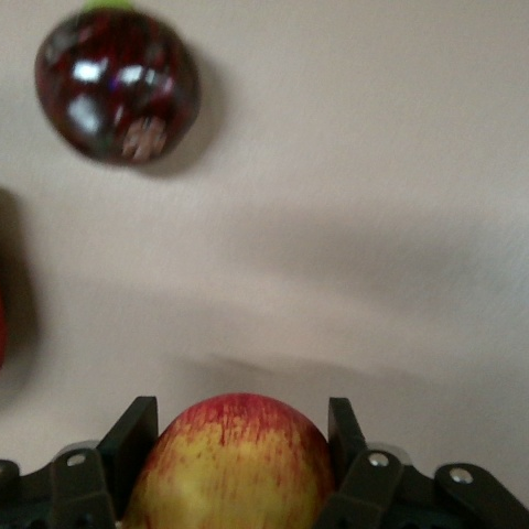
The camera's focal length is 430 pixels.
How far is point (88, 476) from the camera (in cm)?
10.4
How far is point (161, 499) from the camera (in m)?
0.111
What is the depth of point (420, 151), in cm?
18.9
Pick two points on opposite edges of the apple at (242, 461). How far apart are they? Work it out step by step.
True size ≈ 5.6 cm
Edge pixels: (146, 461), (330, 461)
Apparent size = 330 − 146 = 184 px
